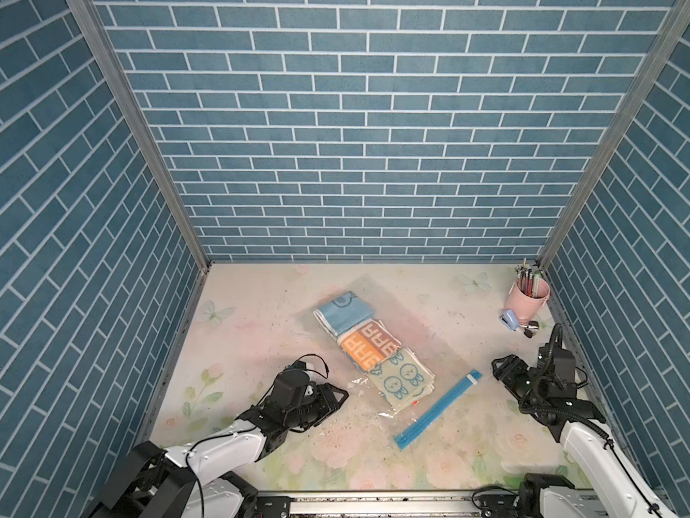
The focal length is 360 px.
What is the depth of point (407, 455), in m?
0.84
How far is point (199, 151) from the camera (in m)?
0.96
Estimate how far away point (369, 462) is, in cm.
82.7
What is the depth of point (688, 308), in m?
0.71
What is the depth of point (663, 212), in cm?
78.1
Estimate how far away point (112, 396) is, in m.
0.81
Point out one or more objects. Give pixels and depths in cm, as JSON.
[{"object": "orange white folded towel", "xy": [367, 346], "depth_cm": 97.6}, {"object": "pale green bunny towel", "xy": [402, 379], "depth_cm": 93.5}, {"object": "clear vacuum bag blue zipper", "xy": [407, 373], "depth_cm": 94.7}, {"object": "small metal binder clip", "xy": [532, 325], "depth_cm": 107.0}, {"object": "pink pen cup", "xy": [526, 298], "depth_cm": 100.8}, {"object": "small blue white eraser", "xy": [508, 317], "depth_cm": 105.2}]
